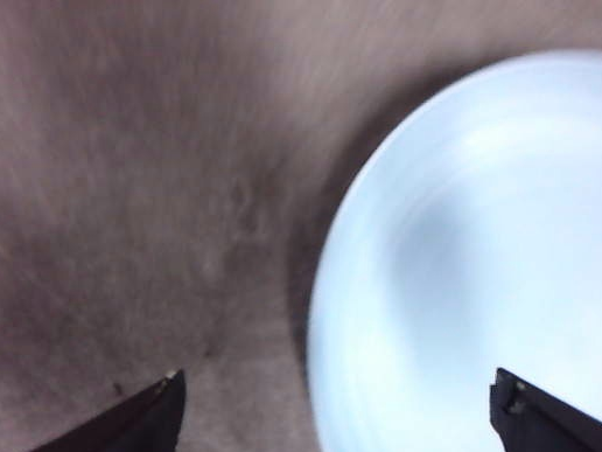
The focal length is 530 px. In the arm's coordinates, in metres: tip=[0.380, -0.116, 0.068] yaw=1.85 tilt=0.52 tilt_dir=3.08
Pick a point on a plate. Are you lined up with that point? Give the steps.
Plate: pixel (518, 233)
Where the gripper would land: (317, 379)
Offset right in the picture ≈ 0.081 m
Offset up in the picture ≈ 0.053 m
Picture right, in the arm's axes = (cos(yaw), sin(yaw)) = (cos(1.85), sin(1.85)) = (-0.276, 0.961)
Picture up, in the arm's axes = (-sin(yaw), cos(yaw)) = (-0.961, -0.276)
Move = offset right × picture right + offset up × picture up = 0.081 × (-0.276, 0.961) + 0.053 × (-0.961, -0.276) = (-0.073, 0.063) m
Target = tip + move = (0.380, -0.116) + (-0.073, 0.063) = (0.307, -0.053) m
Distance to move = √((-0.073)² + 0.063²) = 0.096 m
Lined up (within 0.02 m)? 0.096 ≥ 0.02, so no
